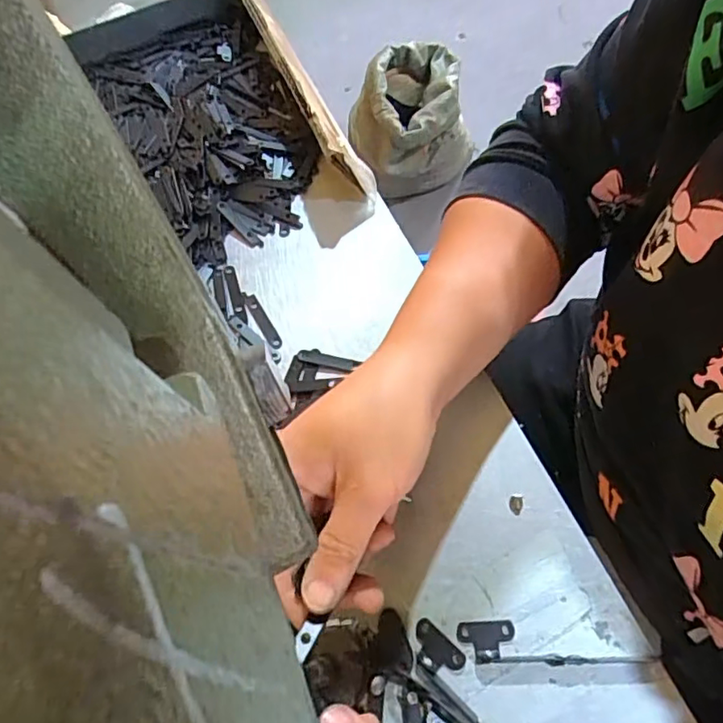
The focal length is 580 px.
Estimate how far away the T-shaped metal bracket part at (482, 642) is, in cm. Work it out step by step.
Edge pixels: (456, 636), (514, 636)
Real span ≈ 3.0 cm
Span in pixels = 514 − 456 = 58 px
Distance = focal length × real span / span in pixels = 580 × 3.0 / 58 = 30.0 cm
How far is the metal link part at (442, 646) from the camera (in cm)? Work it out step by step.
Edge pixels: (416, 624), (463, 667)
Real span ≈ 3.3 cm
Span in pixels = √((463 − 416)² + (667 − 624)²) = 64 px
Distance = focal length × real span / span in pixels = 580 × 3.3 / 64 = 29.9 cm
